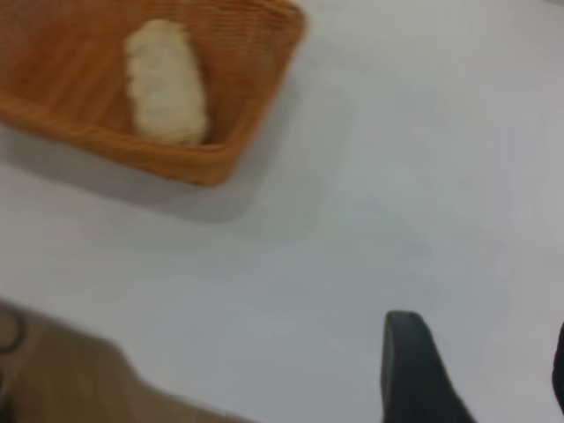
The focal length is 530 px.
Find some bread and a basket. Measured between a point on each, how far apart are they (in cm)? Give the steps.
Bread: pixel (165, 87), depth ≈ 47.3 cm
Basket: pixel (62, 46), depth ≈ 55.2 cm
Difference across the image ≈ 13.5 cm
Depth difference = 55.2 - 47.3 = 7.9 cm
Distance = √(difference across the image² + depth difference²) = √(13.5² + 7.9²) = 15.6 cm
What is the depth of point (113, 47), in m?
0.56
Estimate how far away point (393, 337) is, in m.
0.11
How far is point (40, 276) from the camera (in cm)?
43.5
